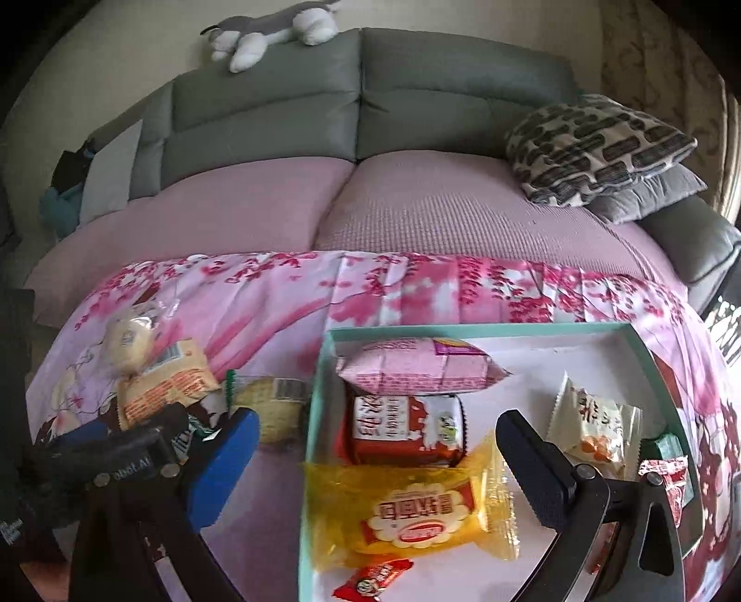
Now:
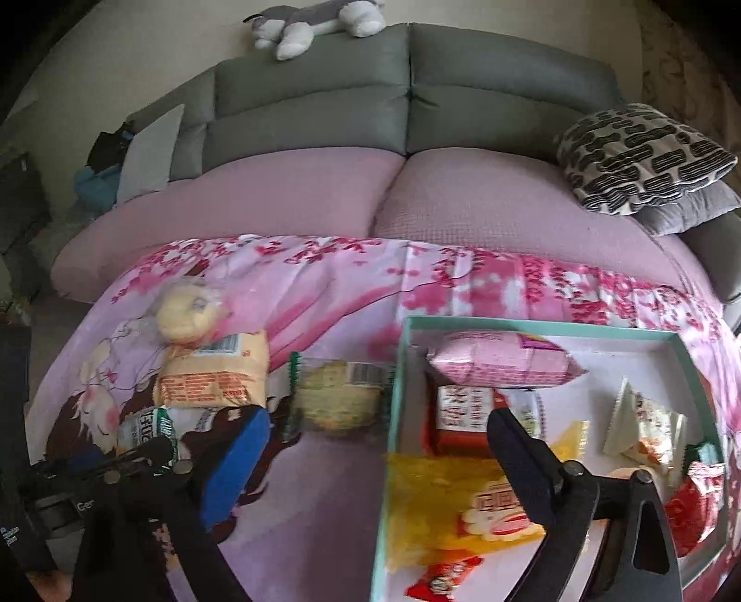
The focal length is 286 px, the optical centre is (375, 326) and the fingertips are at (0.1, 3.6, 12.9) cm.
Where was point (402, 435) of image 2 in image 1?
[324, 445]
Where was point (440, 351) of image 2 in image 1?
[349, 363]
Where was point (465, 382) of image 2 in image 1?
[379, 392]
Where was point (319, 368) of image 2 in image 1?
[250, 385]
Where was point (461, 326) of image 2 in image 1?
[381, 336]
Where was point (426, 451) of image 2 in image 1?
[344, 461]
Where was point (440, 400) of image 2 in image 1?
[356, 410]
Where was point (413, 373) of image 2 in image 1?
[335, 384]
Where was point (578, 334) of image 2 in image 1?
[511, 333]
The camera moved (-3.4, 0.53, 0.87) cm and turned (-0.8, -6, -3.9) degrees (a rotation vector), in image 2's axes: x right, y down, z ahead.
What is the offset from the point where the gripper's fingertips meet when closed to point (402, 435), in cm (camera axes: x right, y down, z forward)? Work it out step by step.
In image 1: (324, 445)
Lens distortion: too large to triangulate
Depth by eye ≈ 14.9 cm
Right of the camera ≈ 1.5 cm
Down from the camera ≈ 6.0 cm
From the fingertips = (right, down, depth) - fingertips = (1.5, 6.0, 14.9) - (0.1, 3.6, 12.9) = (1.4, 2.4, 2.0) cm
Would the fingertips close on that exact spot? no
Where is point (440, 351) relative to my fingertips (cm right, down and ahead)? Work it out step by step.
In image 1: (349, 363)
Lens distortion: small
Without the rotation = (349, 363) rotated by (0.8, 6, 3.9) degrees = (377, 358)
Shift in x = 377 - 440 = -63 px
Pixels from centre = 377 - 375 = 2 px
Depth = (focal length * move right - pixels from centre * move ahead) / shift = (286 * (-3.4) - 2 * 0.87) / (-63) = (-972.4 - 1.74) / (-63) = -974.14 / (-63) = 15.5 cm
Right of the camera = (x - centre x) * depth / focal length = (440 - 375) * 15.5 / 286 = 3.5 cm
Down from the camera = (y - centre y) * depth / focal length = (351 - 326) * 15.5 / 286 = 1.4 cm
From the fingertips = (right, down, depth) - fingertips = (3.5, 1.4, 15.5) - (0.1, 3.6, 12.9) = (3.4, -2.2, 2.6) cm
Would the fingertips close on that exact spot? no
